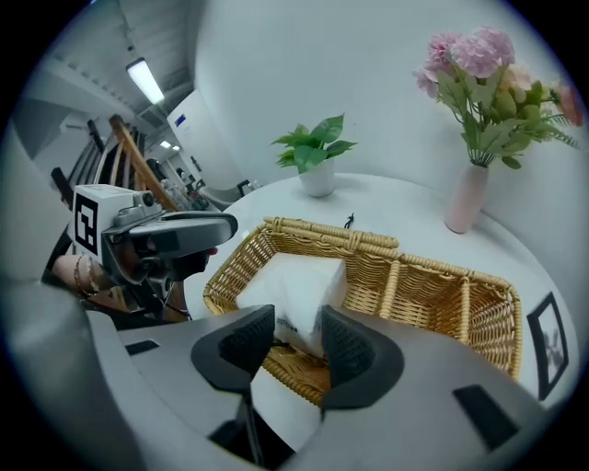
<question>between pixel (321, 200) and pixel (216, 292) which is further from camera</question>
<answer>pixel (321, 200)</answer>
<question>Which is nearer to us in this shot, pixel (225, 116) or pixel (225, 310)?</question>
<answer>pixel (225, 310)</answer>
<question>Any idea how far pixel (316, 222) is from pixel (225, 310) in centimetres?</question>
<answer>around 24.2 centimetres</answer>
<question>Between pixel (316, 222) and pixel (179, 272), which is nearer the lens?</question>
<answer>pixel (179, 272)</answer>
<question>Pixel (371, 272) is how far from pixel (321, 200) in centimetres?</question>
<answer>around 26.5 centimetres</answer>
<question>Pixel (371, 272) — depth in centimetres?</question>
<answer>around 14.1 centimetres</answer>
<question>how far away is pixel (179, 272) from pixel (216, 292)
In centimetres, please.</question>
<answer>around 5.2 centimetres</answer>
